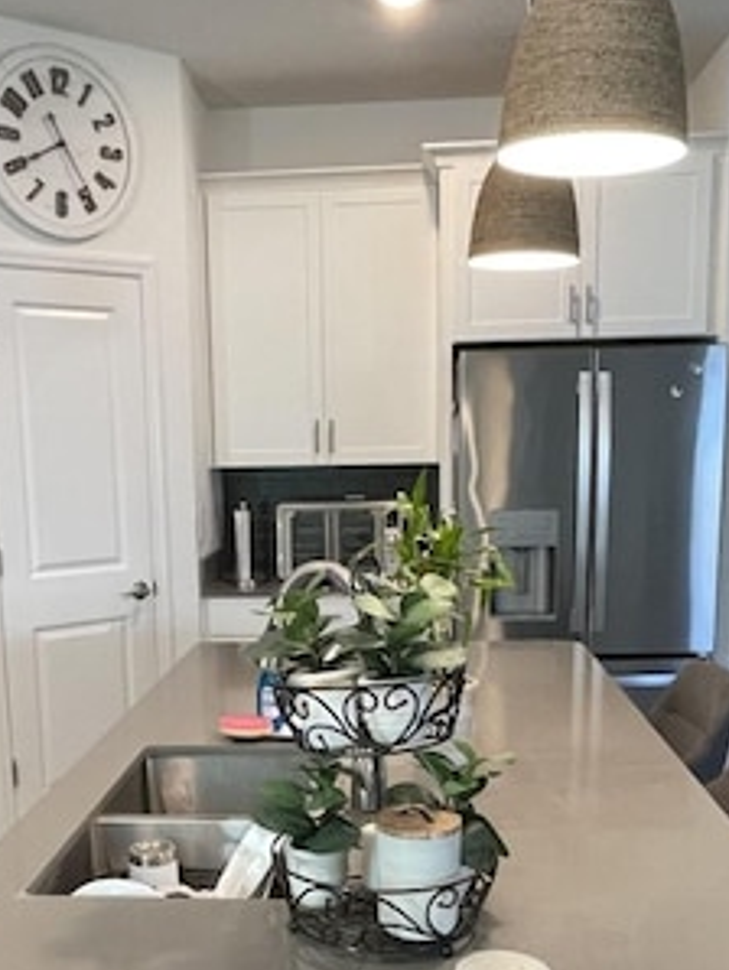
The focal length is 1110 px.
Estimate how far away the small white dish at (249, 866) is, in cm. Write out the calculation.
Opposite edges: (265, 828), (230, 899)
True size ≈ 10.9 cm
Size in the image = √((265 - 230)² + (899 - 828)²) = 79 px
Distance = focal length × true size / size in the image = 1110 × 10.9 / 79 = 153.2 cm
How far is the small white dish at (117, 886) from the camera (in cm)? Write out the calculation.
Opposite edges: (73, 889), (163, 891)
True size ≈ 11.8 cm
Size in the image = √((163 - 73)² + (891 - 889)²) = 90 px
Distance = focal length × true size / size in the image = 1110 × 11.8 / 90 = 145.5 cm
